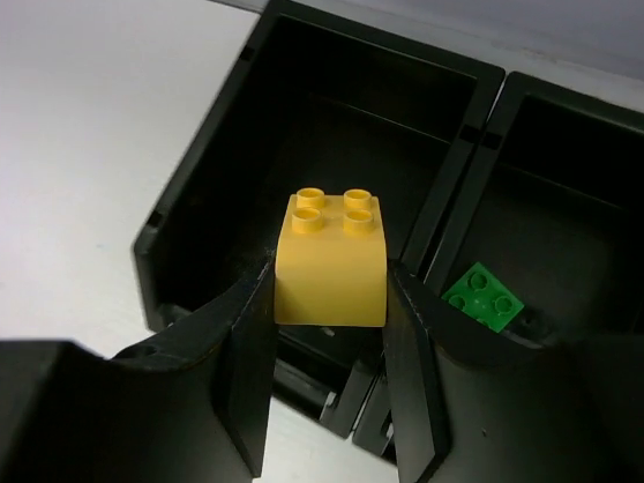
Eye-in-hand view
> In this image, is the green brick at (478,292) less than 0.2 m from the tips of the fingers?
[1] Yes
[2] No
[1] Yes
